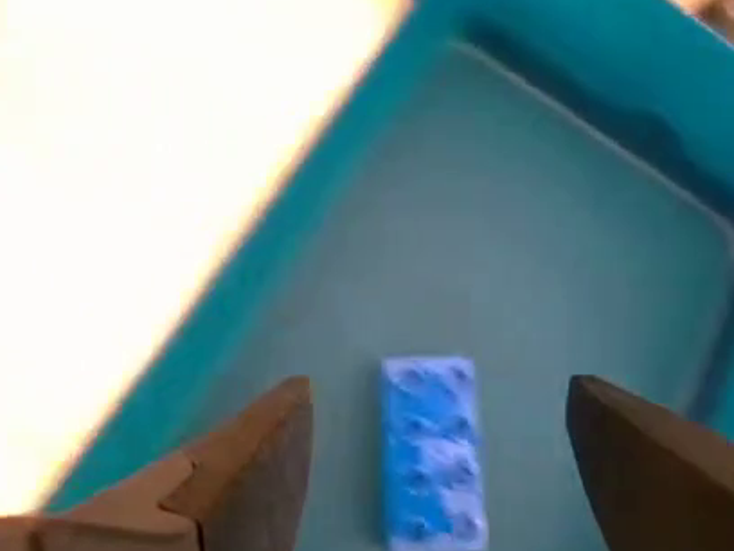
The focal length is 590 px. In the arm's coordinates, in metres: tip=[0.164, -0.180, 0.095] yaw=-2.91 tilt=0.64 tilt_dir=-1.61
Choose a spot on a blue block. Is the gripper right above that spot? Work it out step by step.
Blue block: pixel (432, 456)
Where the gripper would land: (359, 421)
Gap right in the picture ~ 0.021 m
Gap up in the picture ~ -0.011 m
Picture right, in the arm's axes = (cos(yaw), sin(yaw)) = (cos(-2.91), sin(-2.91)) = (-0.973, -0.230)
Picture up, in the arm's axes = (-sin(yaw), cos(yaw)) = (0.230, -0.973)
Move = gap right * picture right + gap up * picture up = 0.021 * (-0.973, -0.230) + (-0.011) * (0.230, -0.973) = (-0.023, 0.006) m
New position = tip + move = (0.164, -0.180) + (-0.023, 0.006) = (0.141, -0.174) m
Length of the move = sqrt((-0.023)**2 + 0.006**2) = 0.024 m
Lined up (within 0.02 m)? 0.024 >= 0.02, so no
